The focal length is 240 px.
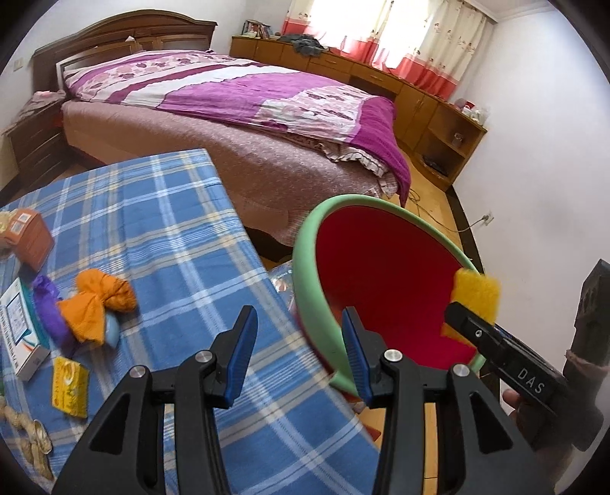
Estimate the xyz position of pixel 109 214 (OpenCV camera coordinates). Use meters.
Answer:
(-0.220, -0.043, 0.197)

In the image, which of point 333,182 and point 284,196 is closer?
point 333,182

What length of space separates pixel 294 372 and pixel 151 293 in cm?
13.2

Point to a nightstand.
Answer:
(36, 137)

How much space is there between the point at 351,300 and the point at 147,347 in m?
0.344

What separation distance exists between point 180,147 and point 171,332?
67.3 centimetres

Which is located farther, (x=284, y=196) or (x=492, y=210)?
(x=492, y=210)

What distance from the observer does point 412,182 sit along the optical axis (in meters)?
1.842

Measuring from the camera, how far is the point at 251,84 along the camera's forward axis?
0.928 metres

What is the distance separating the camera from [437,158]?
2.103 metres

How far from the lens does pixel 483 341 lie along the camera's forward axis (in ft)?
0.366

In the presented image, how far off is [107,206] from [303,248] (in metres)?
0.237

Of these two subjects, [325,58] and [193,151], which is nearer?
[193,151]

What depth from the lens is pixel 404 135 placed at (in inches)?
90.40

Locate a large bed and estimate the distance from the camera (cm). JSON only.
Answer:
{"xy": [236, 110], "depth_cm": 60.9}

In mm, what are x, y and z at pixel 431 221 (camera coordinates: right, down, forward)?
(936, -219, 1506)

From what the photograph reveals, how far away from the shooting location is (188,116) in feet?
2.028

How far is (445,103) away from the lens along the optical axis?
1.685 meters

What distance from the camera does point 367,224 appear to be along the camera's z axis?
1.000 feet
